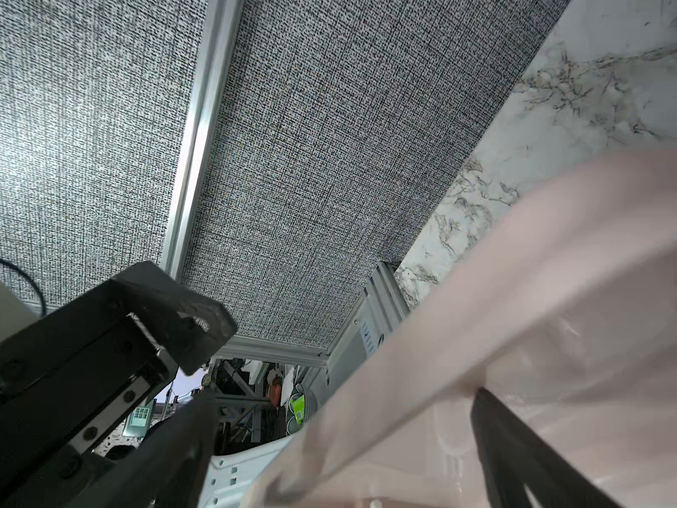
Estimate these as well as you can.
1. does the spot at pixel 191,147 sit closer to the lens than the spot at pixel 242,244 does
Yes.
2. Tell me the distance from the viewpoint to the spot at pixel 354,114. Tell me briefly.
Roughly 44.5 cm.
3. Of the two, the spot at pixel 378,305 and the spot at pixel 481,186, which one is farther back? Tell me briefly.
The spot at pixel 378,305 is the more distant one.
